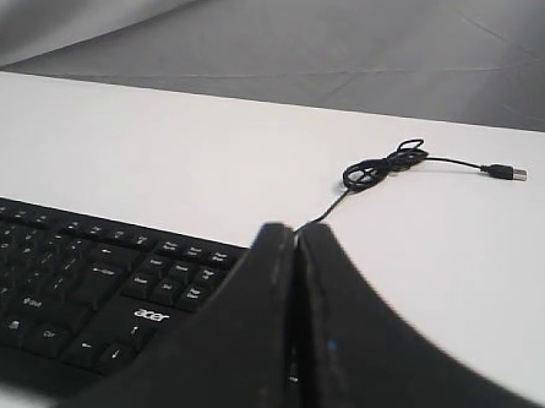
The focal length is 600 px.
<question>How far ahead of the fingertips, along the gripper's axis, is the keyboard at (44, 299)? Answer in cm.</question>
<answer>21.9 centimeters</answer>
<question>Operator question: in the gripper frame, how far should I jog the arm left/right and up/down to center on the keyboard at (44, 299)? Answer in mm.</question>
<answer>left by 150 millimeters, down by 158 millimeters</answer>
